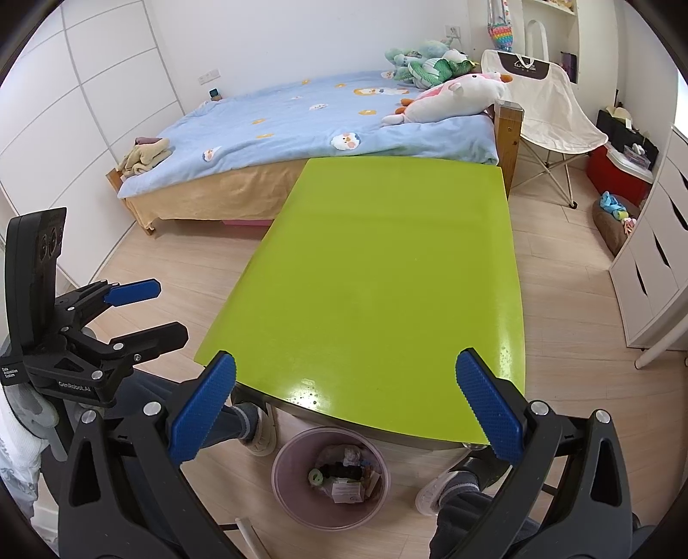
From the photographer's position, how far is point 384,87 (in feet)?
3.543

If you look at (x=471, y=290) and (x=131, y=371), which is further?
(x=471, y=290)

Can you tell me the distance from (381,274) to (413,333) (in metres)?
0.108

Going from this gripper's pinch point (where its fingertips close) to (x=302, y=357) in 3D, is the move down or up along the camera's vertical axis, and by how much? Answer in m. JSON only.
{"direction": "down", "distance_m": 0.066}

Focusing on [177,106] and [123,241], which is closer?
[123,241]

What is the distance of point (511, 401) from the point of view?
0.069 m

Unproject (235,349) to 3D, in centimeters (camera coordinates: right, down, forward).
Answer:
(-15.8, 10.4, 35.5)

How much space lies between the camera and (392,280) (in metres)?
0.383

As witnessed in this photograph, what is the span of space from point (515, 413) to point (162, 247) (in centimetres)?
169.8

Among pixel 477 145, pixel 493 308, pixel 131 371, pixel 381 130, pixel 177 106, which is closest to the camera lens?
pixel 131 371

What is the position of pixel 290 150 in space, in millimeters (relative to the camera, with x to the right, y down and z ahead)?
(-159, -377, 704)

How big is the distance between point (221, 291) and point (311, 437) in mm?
735

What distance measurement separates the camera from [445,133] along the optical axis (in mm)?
567

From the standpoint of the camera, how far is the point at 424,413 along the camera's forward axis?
0.851ft

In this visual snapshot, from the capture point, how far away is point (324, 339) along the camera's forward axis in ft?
1.125

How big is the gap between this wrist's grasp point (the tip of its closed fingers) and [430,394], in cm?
19.8

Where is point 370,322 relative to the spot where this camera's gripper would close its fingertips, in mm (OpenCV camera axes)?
(33, 21, 217)

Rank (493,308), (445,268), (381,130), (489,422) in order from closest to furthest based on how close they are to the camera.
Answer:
1. (489,422)
2. (493,308)
3. (445,268)
4. (381,130)

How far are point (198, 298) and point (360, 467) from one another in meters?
0.887

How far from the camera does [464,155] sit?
55.1 cm

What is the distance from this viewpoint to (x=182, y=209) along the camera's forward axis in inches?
41.78

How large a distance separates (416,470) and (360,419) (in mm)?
409

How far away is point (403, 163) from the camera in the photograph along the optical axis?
57.9 centimetres

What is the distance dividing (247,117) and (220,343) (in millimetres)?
1269

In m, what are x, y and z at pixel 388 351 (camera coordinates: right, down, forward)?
(0.056, 0.090, 0.317)

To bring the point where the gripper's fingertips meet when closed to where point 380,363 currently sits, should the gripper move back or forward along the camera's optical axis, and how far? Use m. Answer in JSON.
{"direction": "forward", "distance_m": 0.179}

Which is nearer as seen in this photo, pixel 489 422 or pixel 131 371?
pixel 489 422
